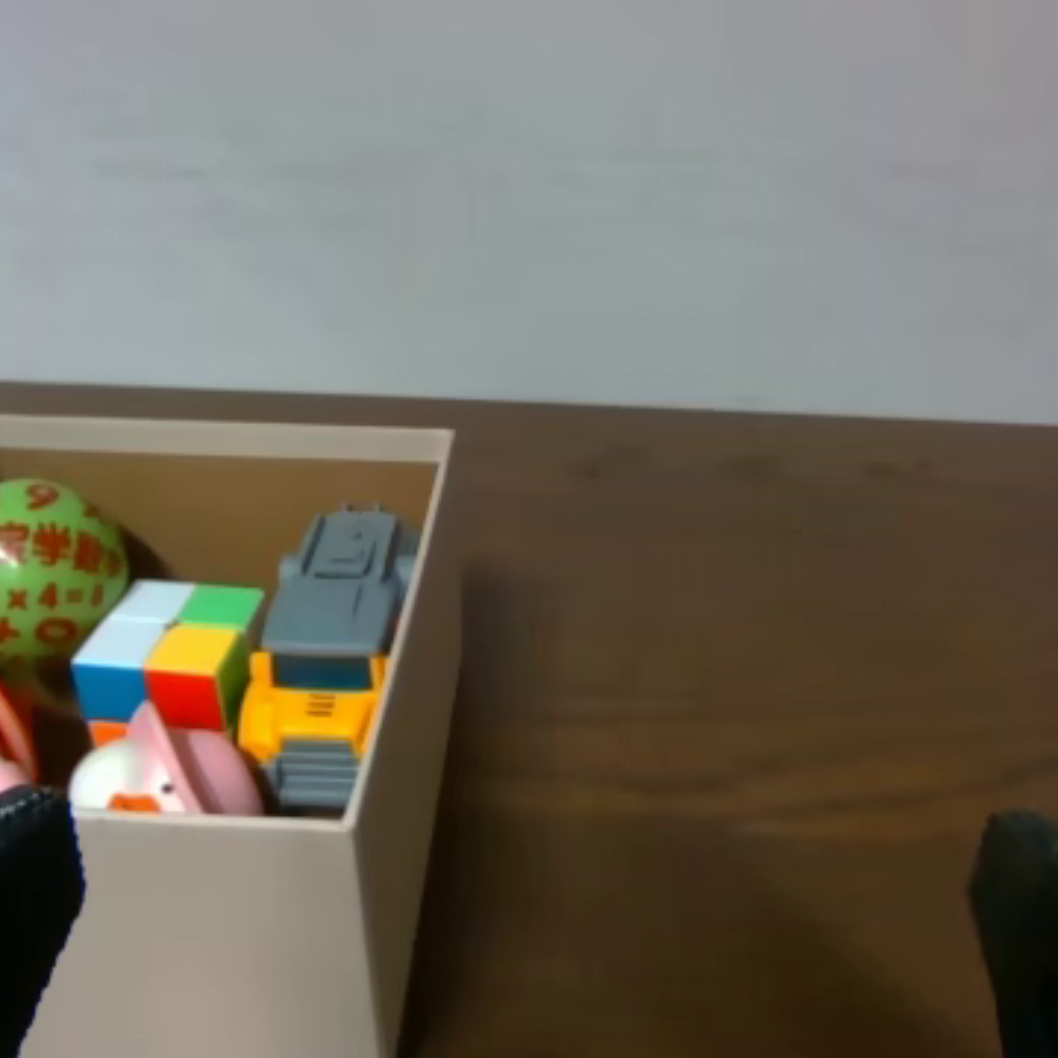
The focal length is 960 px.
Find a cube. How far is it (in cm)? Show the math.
Pixel: (195, 662)
Edge pixels: (147, 671), (243, 682)
Apparent size = sqrt((243 - 147)^2 + (682 - 671)^2) = 97 px
Actual size ≈ 3.0 cm
Distance from the camera = focal length * actual size / apparent size = 960 * 3.0 / 97 = 29.7 cm
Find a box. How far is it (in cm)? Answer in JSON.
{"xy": [236, 956], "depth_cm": 19.9}
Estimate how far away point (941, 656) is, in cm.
39.7
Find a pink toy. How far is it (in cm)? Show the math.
Pixel: (168, 768)
Edge pixels: (89, 753), (244, 764)
Apparent size = sqrt((244 - 89)^2 + (764 - 753)^2) = 155 px
Actual size ≈ 4.2 cm
Distance from the camera = focal length * actual size / apparent size = 960 * 4.2 / 155 = 26.0 cm
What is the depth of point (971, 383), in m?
0.588
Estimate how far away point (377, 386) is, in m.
0.613
